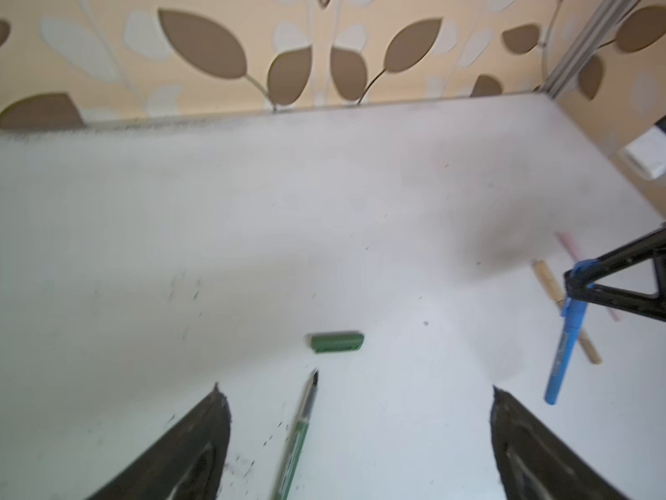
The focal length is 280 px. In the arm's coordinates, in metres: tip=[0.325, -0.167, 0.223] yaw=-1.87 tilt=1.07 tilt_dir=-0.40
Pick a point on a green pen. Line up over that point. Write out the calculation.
Green pen: pixel (301, 425)
Going straight down, the gripper lands at: (316, 436)
Offset right in the picture ≈ -0.015 m
Offset up in the picture ≈ 0.007 m
Picture right, in the arm's axes = (cos(yaw), sin(yaw)) = (cos(-1.87), sin(-1.87)) = (-0.295, -0.956)
Picture up, in the arm's axes = (-sin(yaw), cos(yaw)) = (0.956, -0.295)
Move = offset right * picture right + offset up * picture up = -0.015 * (-0.295, -0.956) + 0.007 * (0.956, -0.295) = (0.011, 0.012) m
Goal = tip + move = (0.325, -0.167) + (0.011, 0.012) = (0.336, -0.155) m
Distance to move = sqrt(0.011^2 + 0.012^2) = 0.016 m
Lined up to begin with (within 0.02 m)? 0.016 < 0.02, so yes
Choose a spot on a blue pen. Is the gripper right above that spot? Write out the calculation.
Blue pen: pixel (574, 309)
Going straight down, the gripper lands at: (316, 436)
Offset right in the picture ≈ 0.214 m
Offset up in the picture ≈ 0.086 m
Picture right, in the arm's axes = (cos(yaw), sin(yaw)) = (cos(-1.87), sin(-1.87)) = (-0.295, -0.956)
Picture up, in the arm's axes = (-sin(yaw), cos(yaw)) = (0.956, -0.295)
Move = offset right * picture right + offset up * picture up = 0.214 * (-0.295, -0.956) + 0.086 * (0.956, -0.295) = (0.019, -0.230) m
Goal = tip + move = (0.325, -0.167) + (0.019, -0.230) = (0.344, -0.397) m
Distance to move = sqrt(0.019^2 + (-0.230)^2) = 0.231 m
Lined up (within 0.02 m)? 0.231 >= 0.02, so no
